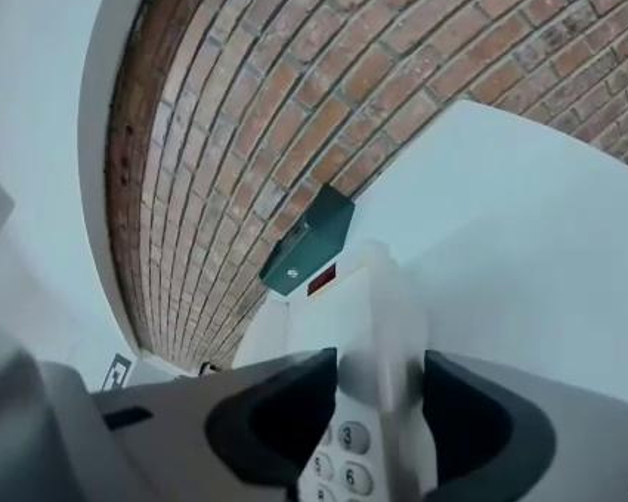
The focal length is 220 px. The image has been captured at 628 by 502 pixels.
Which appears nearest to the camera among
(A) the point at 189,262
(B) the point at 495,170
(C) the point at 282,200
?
(B) the point at 495,170

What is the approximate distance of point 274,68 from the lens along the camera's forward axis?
37.3 centimetres

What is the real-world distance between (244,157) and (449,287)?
51.8 cm

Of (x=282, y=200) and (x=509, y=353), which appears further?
(x=282, y=200)

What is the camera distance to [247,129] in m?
0.468

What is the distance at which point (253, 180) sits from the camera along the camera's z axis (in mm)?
551

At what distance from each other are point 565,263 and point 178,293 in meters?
1.265

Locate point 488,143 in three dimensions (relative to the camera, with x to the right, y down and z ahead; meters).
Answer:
(0.187, -0.122, 0.182)

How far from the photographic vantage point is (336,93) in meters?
0.375

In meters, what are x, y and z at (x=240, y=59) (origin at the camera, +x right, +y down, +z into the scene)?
(-0.172, -0.374, 0.375)

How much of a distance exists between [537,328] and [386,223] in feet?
0.790

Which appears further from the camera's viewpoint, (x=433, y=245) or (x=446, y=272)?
(x=433, y=245)

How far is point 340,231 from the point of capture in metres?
0.408

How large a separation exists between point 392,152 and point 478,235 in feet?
1.092

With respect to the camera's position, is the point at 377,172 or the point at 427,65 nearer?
the point at 427,65

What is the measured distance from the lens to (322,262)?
16.54 inches

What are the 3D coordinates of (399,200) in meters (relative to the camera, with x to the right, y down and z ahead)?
(0.123, -0.075, 0.304)

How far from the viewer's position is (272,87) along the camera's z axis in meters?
0.398

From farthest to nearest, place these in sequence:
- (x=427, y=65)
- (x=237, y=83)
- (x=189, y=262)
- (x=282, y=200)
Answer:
(x=189, y=262), (x=282, y=200), (x=237, y=83), (x=427, y=65)

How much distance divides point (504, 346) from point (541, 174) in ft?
0.445

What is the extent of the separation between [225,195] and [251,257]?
218mm

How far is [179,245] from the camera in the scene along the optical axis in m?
0.802

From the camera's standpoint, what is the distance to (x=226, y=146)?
51.0cm
